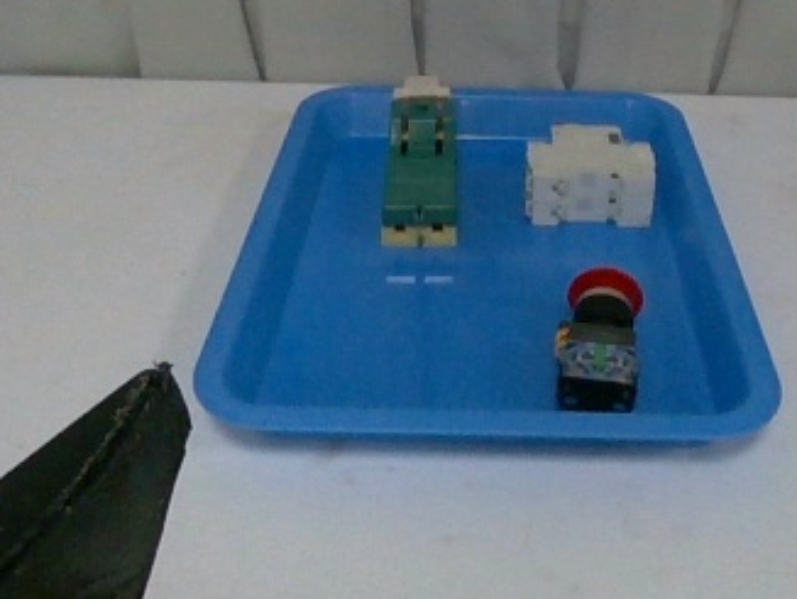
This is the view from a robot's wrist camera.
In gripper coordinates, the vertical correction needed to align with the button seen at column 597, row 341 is 22 centimetres down.
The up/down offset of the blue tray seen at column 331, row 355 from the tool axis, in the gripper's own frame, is 26 centimetres down.
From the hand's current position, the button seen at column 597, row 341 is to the right.
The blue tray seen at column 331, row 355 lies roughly 41 centimetres from the fingertips.
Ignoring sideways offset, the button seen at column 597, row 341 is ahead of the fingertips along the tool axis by 27 centimetres.
